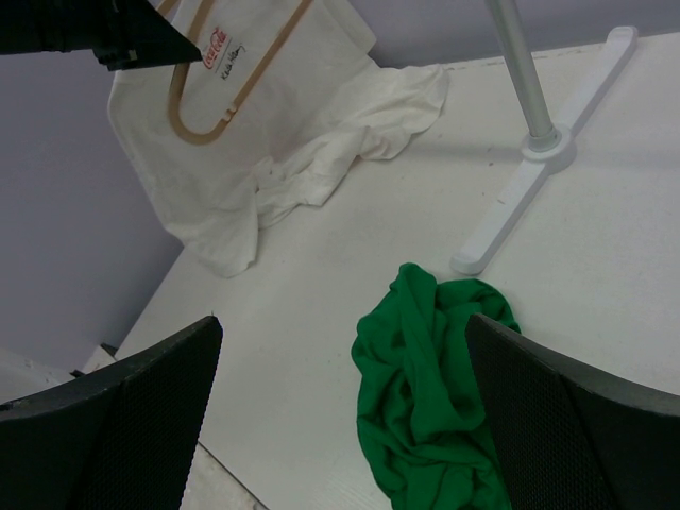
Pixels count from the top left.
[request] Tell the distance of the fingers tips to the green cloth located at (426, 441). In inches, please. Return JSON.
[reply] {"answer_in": 10.2}
